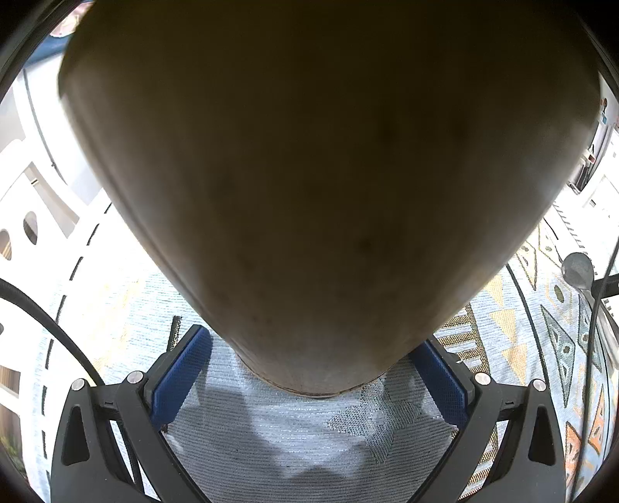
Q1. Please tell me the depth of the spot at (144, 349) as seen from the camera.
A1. 10.5 cm

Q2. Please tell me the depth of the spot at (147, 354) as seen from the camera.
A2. 10.3 cm

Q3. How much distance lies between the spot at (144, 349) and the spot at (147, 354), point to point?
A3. 0.3 cm

